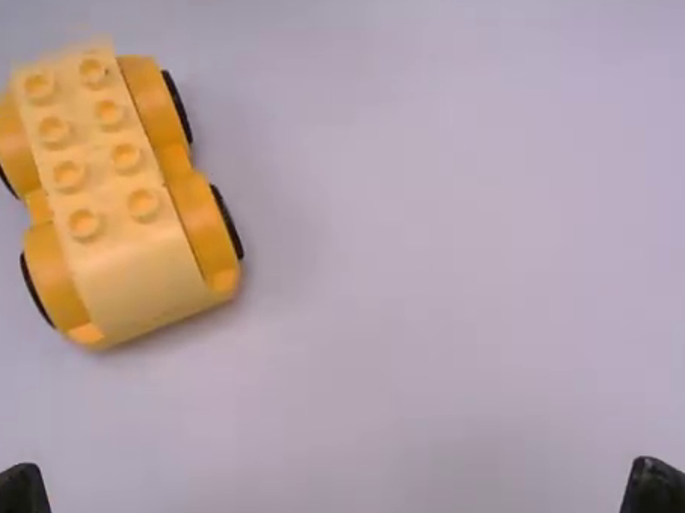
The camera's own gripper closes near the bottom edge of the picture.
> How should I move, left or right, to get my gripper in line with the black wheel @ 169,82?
left
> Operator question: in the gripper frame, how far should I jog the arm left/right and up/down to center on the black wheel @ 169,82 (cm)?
left 5.4 centimeters, up 4.7 centimeters
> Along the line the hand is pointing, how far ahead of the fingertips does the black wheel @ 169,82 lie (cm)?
~12.9 centimeters
